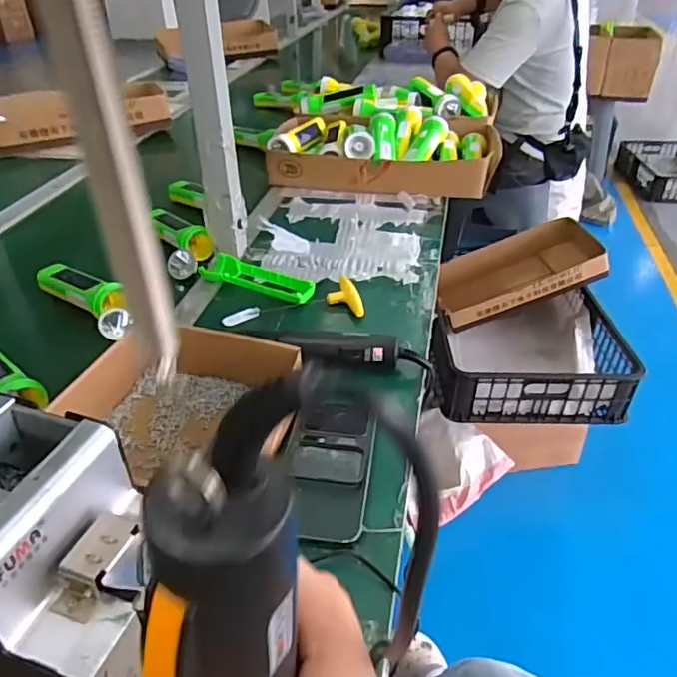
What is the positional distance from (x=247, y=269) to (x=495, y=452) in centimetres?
77.9

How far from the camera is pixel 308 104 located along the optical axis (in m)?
1.250

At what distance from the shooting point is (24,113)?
52.69 inches

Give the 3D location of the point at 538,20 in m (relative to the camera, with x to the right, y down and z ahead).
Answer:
(0.479, -0.761, 1.387)

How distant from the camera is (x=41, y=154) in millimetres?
1305

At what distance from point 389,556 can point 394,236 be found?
0.558m

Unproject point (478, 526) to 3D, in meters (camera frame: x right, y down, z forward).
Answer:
(0.406, 0.544, 1.676)

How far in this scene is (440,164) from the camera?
1.010m

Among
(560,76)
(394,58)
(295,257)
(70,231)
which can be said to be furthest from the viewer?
(394,58)

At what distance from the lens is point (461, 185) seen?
3.365 ft

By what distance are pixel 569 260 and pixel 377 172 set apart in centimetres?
70.5

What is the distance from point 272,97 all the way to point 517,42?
63.7 centimetres

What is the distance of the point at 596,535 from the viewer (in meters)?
1.509

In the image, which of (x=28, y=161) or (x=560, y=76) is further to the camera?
(x=560, y=76)

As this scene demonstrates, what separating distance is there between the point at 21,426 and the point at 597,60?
2.644 metres

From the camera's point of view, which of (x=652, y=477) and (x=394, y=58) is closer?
(x=652, y=477)

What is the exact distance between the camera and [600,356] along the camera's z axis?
131.7 centimetres

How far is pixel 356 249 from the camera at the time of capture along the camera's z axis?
879mm

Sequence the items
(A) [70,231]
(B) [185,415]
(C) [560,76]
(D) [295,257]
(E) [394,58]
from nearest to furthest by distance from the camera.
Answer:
(B) [185,415] → (D) [295,257] → (A) [70,231] → (C) [560,76] → (E) [394,58]

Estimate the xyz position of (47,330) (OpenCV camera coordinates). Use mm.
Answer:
(-551, -16, 1097)

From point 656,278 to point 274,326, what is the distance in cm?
203.7

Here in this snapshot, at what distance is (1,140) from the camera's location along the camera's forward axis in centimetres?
126.5

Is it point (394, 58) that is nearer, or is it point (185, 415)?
point (185, 415)
